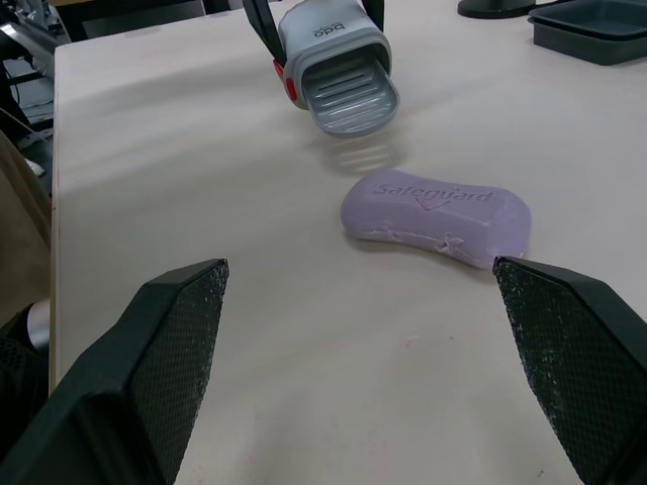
In camera coordinates, the spot at pixel [420, 464] has a depth of 11.5 cm.
The camera depth at the spot at pixel [154, 320] is 6.5 cm.
The distance from the camera to the spot at pixel [214, 135] is 33.0 cm.
